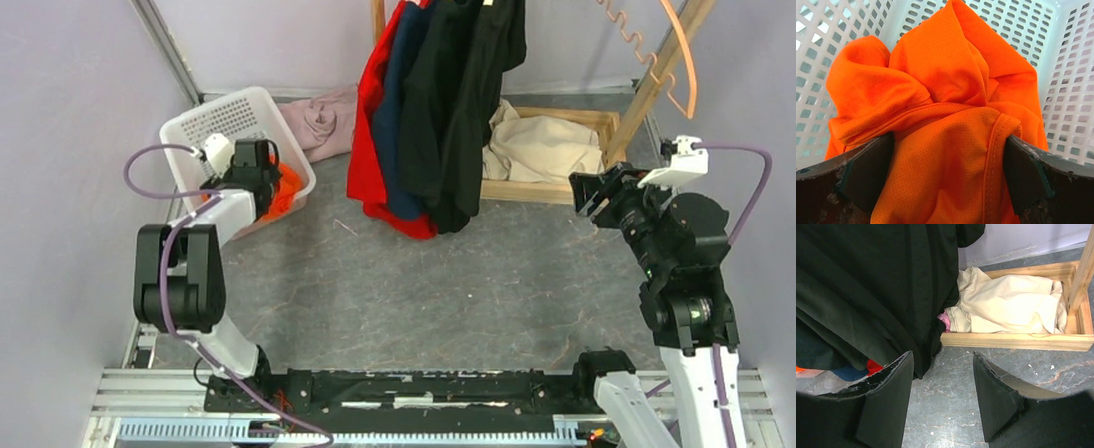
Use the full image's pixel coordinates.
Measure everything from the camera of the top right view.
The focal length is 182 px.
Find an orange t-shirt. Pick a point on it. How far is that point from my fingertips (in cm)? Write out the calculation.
Where the fingertips would meet: pixel (945, 135), depth ≈ 14.9 cm
Orange t-shirt: pixel (940, 84), depth ≈ 12.0 cm
Forward = object depth − fingertip depth = 12.0 − 14.9 = -2.9 cm
Right of the fingertips ≈ -0.2 cm
Down from the fingertips ≈ -3.7 cm
Straight-line distance = √(forward² + right² + down²) = √((-2.9)² + (-0.2)² + (-3.7)²) = 4.7 cm
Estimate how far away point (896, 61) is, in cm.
12.7
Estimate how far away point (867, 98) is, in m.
0.113
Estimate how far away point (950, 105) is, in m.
0.118
